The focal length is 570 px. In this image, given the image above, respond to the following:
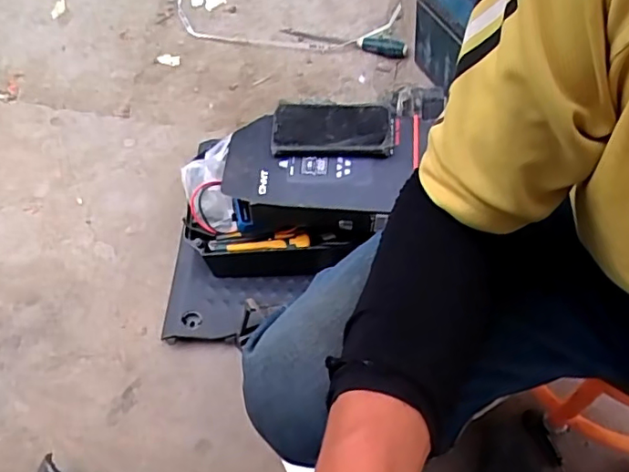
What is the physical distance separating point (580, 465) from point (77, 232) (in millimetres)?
840

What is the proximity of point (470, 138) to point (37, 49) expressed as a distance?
108.8 centimetres

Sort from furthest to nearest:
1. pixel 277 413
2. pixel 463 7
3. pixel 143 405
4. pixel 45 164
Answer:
pixel 45 164
pixel 463 7
pixel 143 405
pixel 277 413

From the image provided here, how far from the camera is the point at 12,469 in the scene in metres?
0.804

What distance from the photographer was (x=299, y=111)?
0.816m

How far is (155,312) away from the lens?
910 mm

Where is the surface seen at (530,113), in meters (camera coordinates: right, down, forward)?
(0.112, -0.064, 0.299)

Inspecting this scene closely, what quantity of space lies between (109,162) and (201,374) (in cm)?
43.9

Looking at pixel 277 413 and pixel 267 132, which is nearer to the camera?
pixel 277 413

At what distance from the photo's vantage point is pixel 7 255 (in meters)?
0.955

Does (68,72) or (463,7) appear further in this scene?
(68,72)

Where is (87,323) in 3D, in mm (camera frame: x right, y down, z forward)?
(-359, 137, 905)

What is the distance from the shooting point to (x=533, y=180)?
0.332m

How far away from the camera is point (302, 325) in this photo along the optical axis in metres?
0.398

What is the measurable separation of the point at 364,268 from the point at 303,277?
47.9cm

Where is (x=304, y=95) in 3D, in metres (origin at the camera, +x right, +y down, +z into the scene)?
(-0.019, -0.278, 1.134)

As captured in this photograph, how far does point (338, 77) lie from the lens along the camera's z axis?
3.722 feet

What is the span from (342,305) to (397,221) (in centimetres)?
7.1

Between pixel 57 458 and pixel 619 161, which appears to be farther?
pixel 57 458

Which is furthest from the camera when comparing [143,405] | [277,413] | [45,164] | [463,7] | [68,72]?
[68,72]

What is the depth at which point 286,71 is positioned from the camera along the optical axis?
3.781ft

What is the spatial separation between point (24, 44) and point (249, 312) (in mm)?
767

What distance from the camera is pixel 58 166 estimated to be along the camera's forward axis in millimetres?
1037
